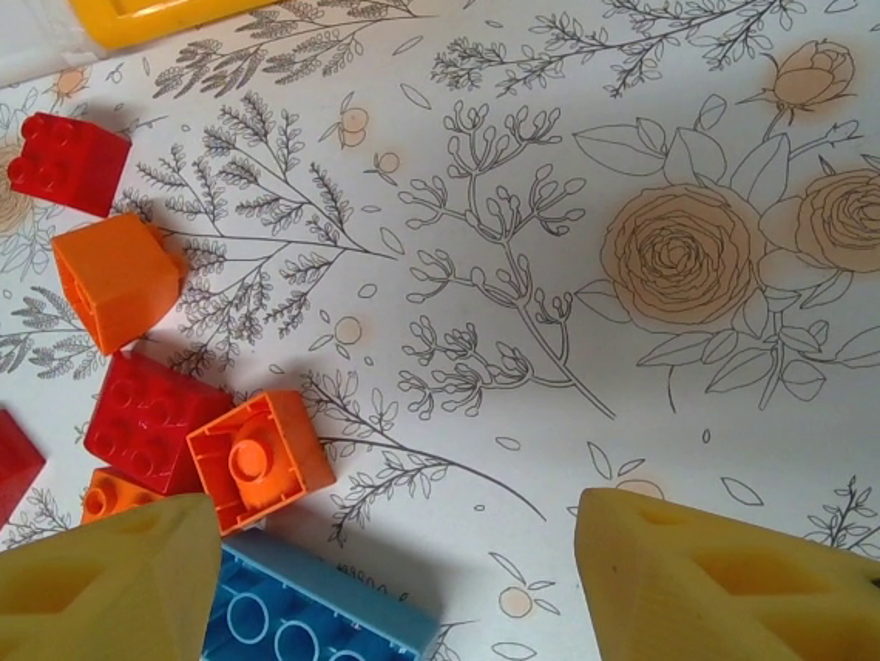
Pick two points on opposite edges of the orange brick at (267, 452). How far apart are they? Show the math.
Actual size ≈ 3.6 cm
Opposite edges: (202, 482), (315, 432)
Apparent size = √((315 − 202)² + (482 − 432)²) = 124 px
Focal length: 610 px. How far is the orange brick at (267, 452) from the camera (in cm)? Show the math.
Distance from the camera = focal length × actual size ÷ apparent size = 610 × 3.6 ÷ 124 = 17.7 cm
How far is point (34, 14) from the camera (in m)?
0.20
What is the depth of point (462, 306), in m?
0.18
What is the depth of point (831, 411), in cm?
14.3
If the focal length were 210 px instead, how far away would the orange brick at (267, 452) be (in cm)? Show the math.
Distance from the camera = focal length × actual size ÷ apparent size = 210 × 3.6 ÷ 124 = 6.1 cm
